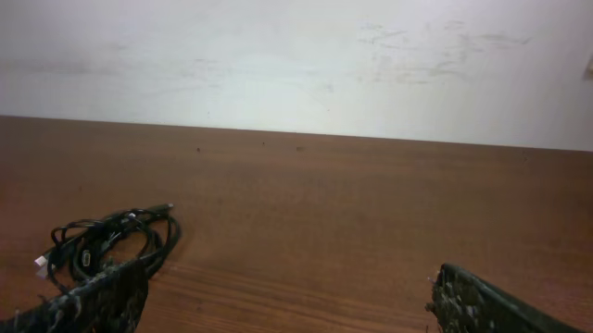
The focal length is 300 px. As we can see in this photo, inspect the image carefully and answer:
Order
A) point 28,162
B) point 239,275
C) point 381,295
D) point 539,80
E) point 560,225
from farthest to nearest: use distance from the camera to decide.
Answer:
1. point 28,162
2. point 539,80
3. point 560,225
4. point 239,275
5. point 381,295

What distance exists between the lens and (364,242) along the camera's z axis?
34.8 centimetres

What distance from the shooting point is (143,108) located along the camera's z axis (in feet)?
2.30

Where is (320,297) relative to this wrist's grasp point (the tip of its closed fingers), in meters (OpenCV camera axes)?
(0.025, 0.091, 0.191)

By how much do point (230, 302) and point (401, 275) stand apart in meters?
0.17

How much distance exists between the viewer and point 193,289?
0.30 meters

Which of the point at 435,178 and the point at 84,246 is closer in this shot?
the point at 84,246

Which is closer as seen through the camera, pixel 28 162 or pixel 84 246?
pixel 84 246

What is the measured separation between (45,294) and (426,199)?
0.46 metres

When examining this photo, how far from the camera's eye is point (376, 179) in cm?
46.6

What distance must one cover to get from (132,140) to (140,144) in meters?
0.04

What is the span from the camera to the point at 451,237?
0.35 meters

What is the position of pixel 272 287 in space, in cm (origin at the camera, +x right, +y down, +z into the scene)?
(-2.1, 12.0, 29.7)

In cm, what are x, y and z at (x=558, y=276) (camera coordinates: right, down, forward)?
(26.5, 11.1, 29.9)

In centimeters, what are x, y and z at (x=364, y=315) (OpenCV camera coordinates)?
(6.3, 13.5, 26.8)

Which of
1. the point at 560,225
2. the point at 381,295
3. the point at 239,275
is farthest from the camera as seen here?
the point at 560,225

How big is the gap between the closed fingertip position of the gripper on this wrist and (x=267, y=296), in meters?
0.21

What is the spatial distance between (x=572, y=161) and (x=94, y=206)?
76.2 cm

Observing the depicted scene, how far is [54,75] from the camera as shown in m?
0.71

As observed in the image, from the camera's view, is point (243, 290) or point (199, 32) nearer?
point (243, 290)

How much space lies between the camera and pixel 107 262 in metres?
0.33

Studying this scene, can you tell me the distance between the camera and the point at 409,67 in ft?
1.75

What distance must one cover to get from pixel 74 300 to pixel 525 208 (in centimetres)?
48.5

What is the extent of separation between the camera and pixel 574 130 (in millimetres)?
526

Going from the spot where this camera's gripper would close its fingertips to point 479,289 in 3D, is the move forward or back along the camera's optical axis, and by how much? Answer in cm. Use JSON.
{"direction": "back", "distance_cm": 2.1}

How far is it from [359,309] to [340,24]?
456 millimetres

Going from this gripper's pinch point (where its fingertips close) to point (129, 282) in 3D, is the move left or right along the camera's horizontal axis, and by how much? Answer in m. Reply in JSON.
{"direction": "left", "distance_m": 0.046}
